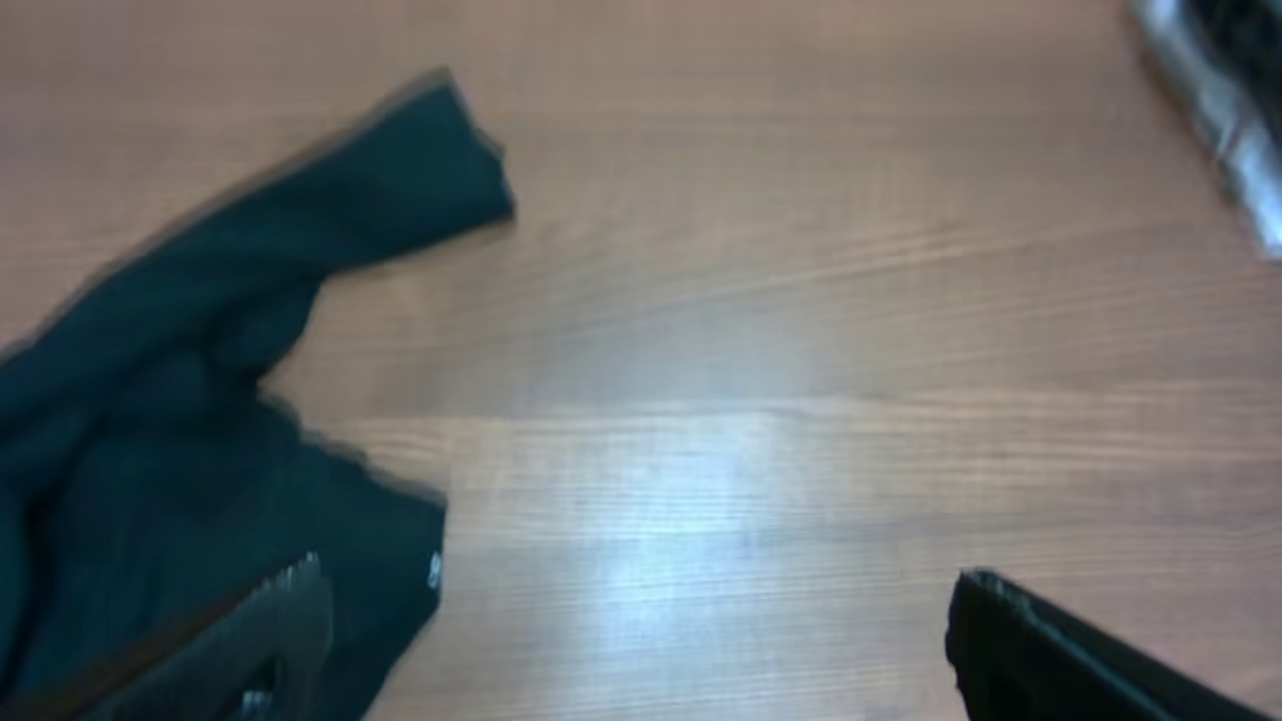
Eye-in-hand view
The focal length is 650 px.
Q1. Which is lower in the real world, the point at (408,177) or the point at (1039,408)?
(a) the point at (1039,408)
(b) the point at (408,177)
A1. (a) the point at (1039,408)

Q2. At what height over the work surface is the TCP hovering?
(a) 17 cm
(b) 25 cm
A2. (b) 25 cm

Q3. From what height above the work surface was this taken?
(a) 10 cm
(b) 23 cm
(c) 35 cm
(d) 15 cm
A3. (c) 35 cm

